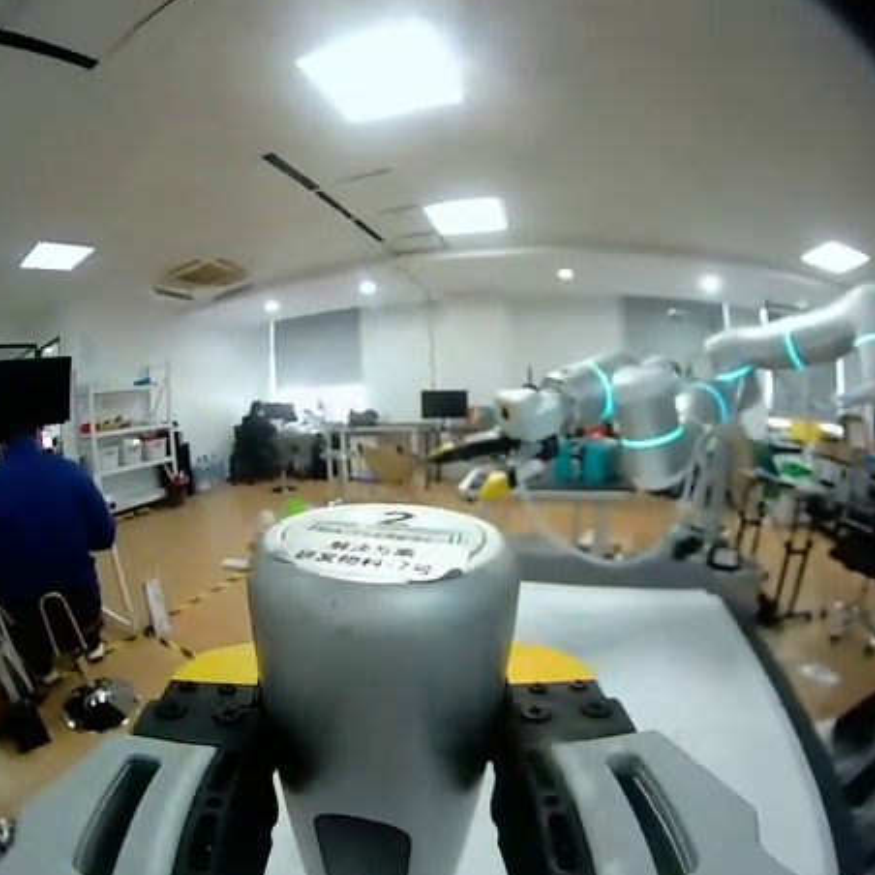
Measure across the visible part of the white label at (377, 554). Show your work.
Actual size ≈ 3.3 cm
Endpoints: (287, 554), (469, 554)
Size in the image = 469 - 287 = 182 px
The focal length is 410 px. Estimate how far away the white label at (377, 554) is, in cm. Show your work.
Depth = focal length × actual size / size in the image = 410 × 3.3 / 182 = 7.4 cm
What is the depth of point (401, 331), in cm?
523.6
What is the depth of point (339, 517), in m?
0.089
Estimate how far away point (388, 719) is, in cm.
6.4
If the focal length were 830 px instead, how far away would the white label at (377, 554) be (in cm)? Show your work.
Depth = focal length × actual size / size in the image = 830 × 3.3 / 182 = 15.0 cm
